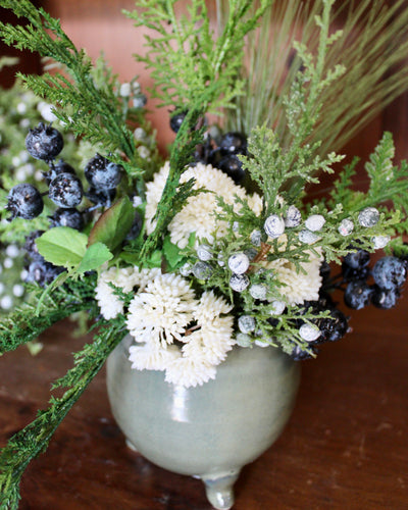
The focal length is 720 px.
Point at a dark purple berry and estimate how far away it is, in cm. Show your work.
Pixel: (24, 202)
Edges: (7, 197), (43, 207)
Span in pixels = √((43 − 7)² + (207 − 197)²) = 37 px
Physical span ≈ 1.4 cm
Depth = focal length × physical span ÷ span in pixels = 720 × 1.4 ÷ 37 = 27.2 cm
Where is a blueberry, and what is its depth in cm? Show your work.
Pixel: (44, 142)
Edges: (26, 139), (62, 146)
Span in pixels = √((62 − 26)² + (146 − 139)²) = 37 px
Physical span ≈ 1.4 cm
Depth = focal length × physical span ÷ span in pixels = 720 × 1.4 ÷ 37 = 27.2 cm
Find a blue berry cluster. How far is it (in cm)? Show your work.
Pixel: (59, 194)
Edges: (31, 279), (61, 135)
Span in pixels = √((61 − 31)² + (279 − 135)²) = 147 px
Physical span ≈ 5.7 cm
Depth = focal length × physical span ÷ span in pixels = 720 × 5.7 ÷ 147 = 27.9 cm
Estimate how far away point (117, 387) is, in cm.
29.5
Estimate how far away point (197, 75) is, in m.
0.280
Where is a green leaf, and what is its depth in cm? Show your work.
Pixel: (113, 224)
Edges: (90, 245), (131, 202)
Span in pixels = √((131 − 90)² + (245 − 202)²) = 59 px
Physical span ≈ 2.2 cm
Depth = focal length × physical span ÷ span in pixels = 720 × 2.2 ÷ 59 = 26.8 cm
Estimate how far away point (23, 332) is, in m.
0.274
